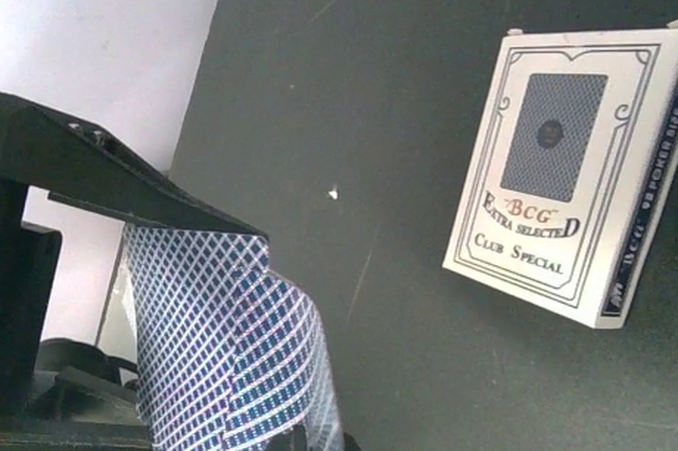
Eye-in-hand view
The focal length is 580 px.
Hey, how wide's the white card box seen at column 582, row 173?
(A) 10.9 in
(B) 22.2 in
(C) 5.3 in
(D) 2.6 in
(D)
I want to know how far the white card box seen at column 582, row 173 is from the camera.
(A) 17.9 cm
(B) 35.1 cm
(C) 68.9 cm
(A)
